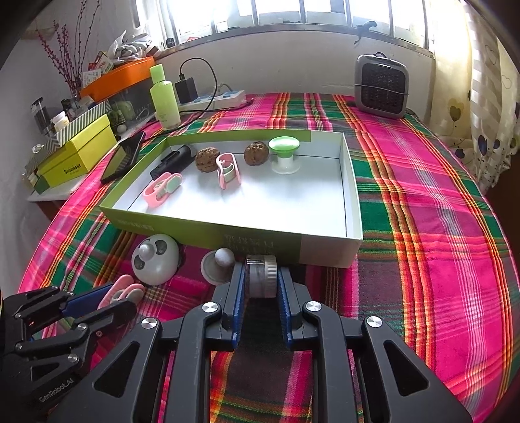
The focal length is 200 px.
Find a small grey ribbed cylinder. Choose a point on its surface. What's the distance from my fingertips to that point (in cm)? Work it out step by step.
Where the fingertips would meet: at (260, 273), depth ≈ 12.9 cm
Small grey ribbed cylinder: at (262, 280), depth ≈ 11.2 cm
Ahead = object depth - fingertip depth = 11.2 - 12.9 = -1.7 cm
Right of the fingertips ≈ 0.1 cm
Down from the fingertips ≈ -0.1 cm
Total distance = sqrt(ahead^2 + right^2 + down^2) = sqrt((-1.7)^2 + 0.1^2 + (-0.1)^2) = 1.7 cm
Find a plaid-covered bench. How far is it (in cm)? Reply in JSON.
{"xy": [422, 228], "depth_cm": 14.2}
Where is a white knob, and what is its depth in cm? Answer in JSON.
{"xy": [218, 265], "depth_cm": 12.9}
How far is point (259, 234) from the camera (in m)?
0.124
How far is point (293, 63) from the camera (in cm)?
46.2
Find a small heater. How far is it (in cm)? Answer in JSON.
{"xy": [381, 86], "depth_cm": 27.6}
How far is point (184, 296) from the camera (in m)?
0.134
